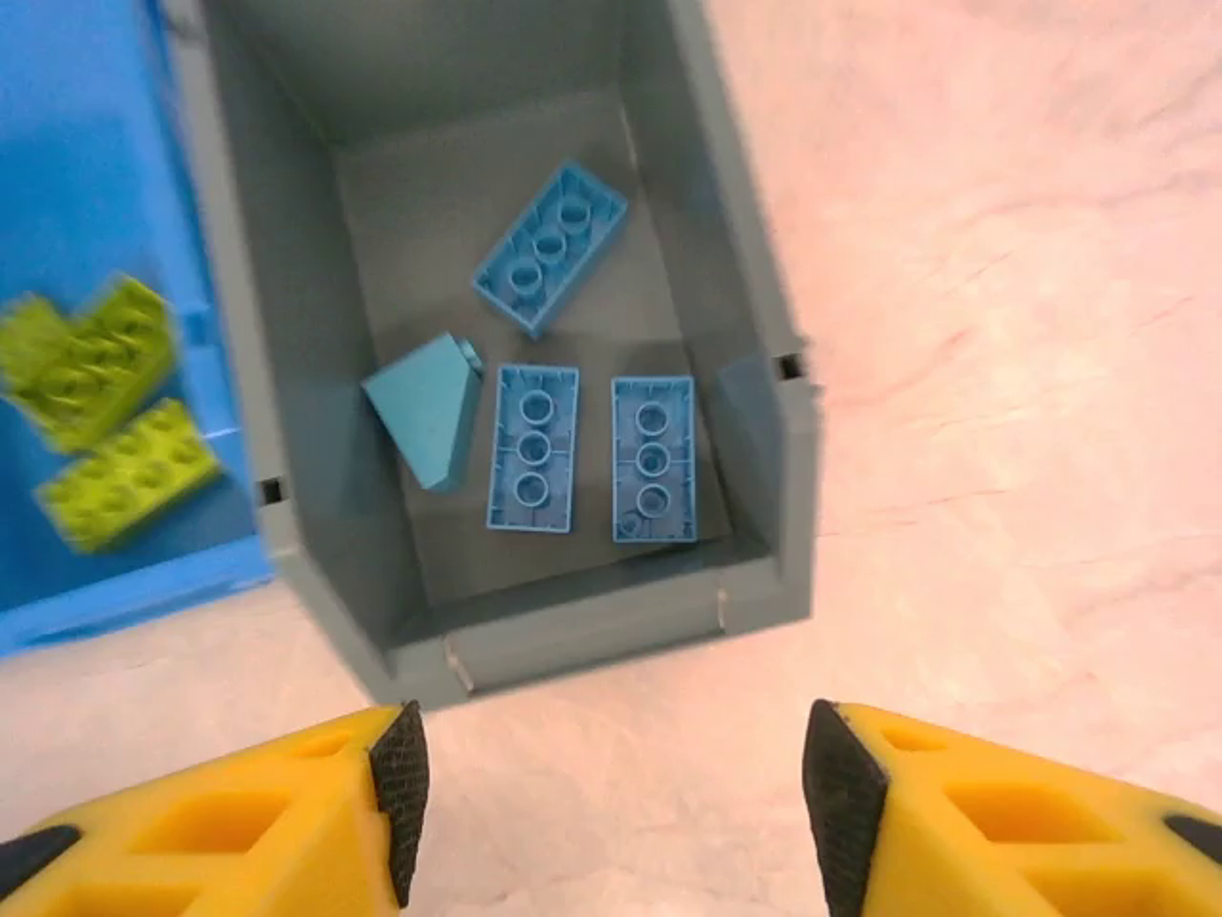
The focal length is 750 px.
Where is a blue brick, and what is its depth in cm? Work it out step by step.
Position in the image: (537, 396)
Edges: (528, 529), (538, 367)
Span in pixels = sqrt((538 - 528)^2 + (529 - 367)^2) = 162 px
True span ≈ 6.3 cm
Distance from the camera = focal length * true span / span in pixels = 750 * 6.3 / 162 = 29.2 cm
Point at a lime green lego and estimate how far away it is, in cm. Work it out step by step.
Position in the image: (159, 459)
Edges: (104, 441), (152, 517)
Span in pixels = sqrt((152 - 104)^2 + (517 - 441)^2) = 90 px
True span ≈ 3.5 cm
Distance from the camera = focal length * true span / span in pixels = 750 * 3.5 / 90 = 29.2 cm
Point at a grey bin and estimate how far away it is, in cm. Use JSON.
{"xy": [371, 142], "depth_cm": 32.6}
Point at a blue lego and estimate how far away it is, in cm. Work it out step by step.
Position in the image: (652, 405)
Edges: (654, 377), (654, 541)
Span in pixels = 541 - 377 = 164 px
True span ≈ 6.3 cm
Distance from the camera = focal length * true span / span in pixels = 750 * 6.3 / 164 = 28.8 cm
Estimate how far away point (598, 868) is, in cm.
29.6
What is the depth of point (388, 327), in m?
0.318
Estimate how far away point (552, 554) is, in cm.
30.7
